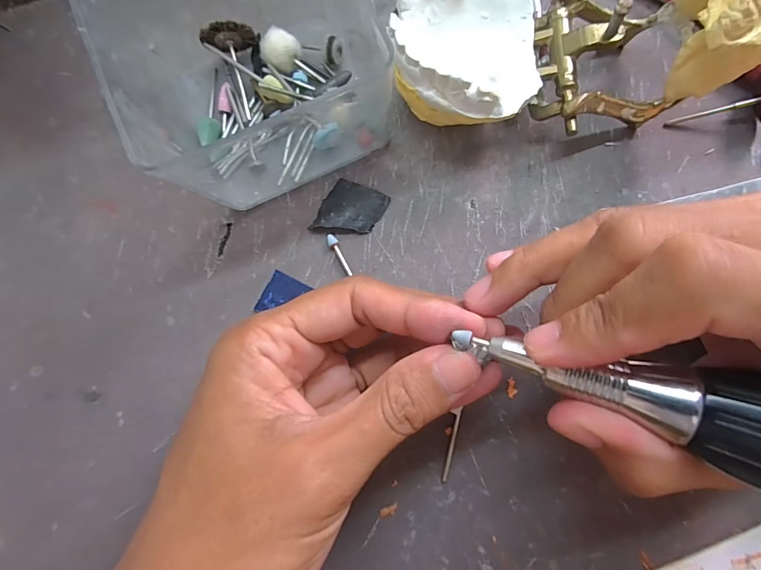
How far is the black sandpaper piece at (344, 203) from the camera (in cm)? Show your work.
Edges: (357, 182), (330, 234)
True size ≈ 2.8 cm
Apparent size = √((357 − 330)² + (234 − 182)²) = 59 px
Focal length ≈ 400 px
Depth = focal length × true size ÷ apparent size = 400 × 2.8 ÷ 59 = 19.0 cm
